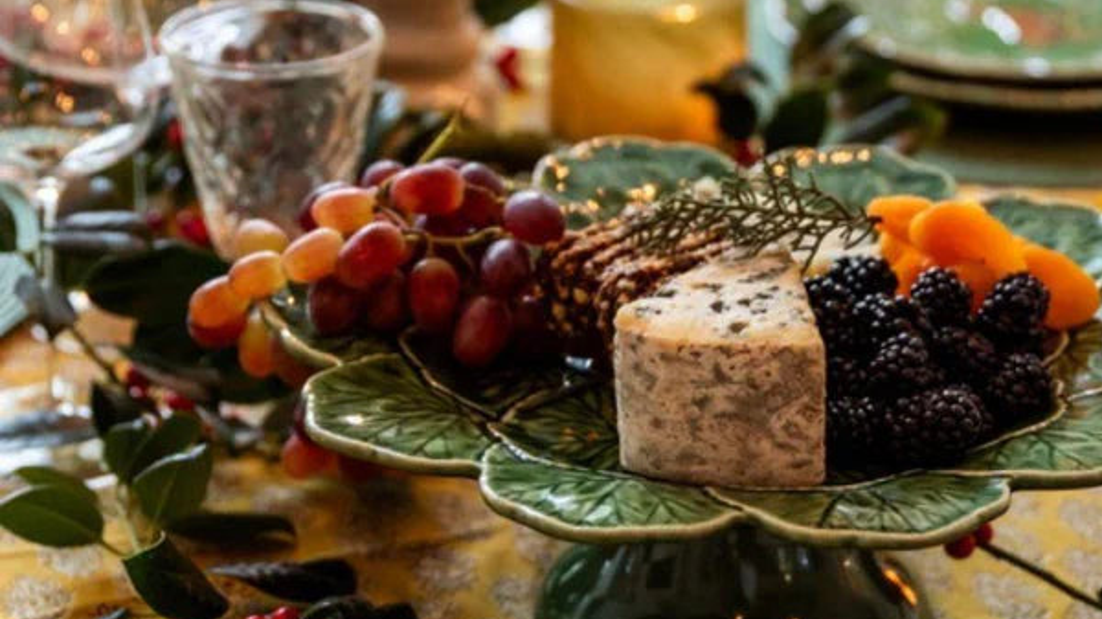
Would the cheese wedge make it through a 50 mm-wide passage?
No.

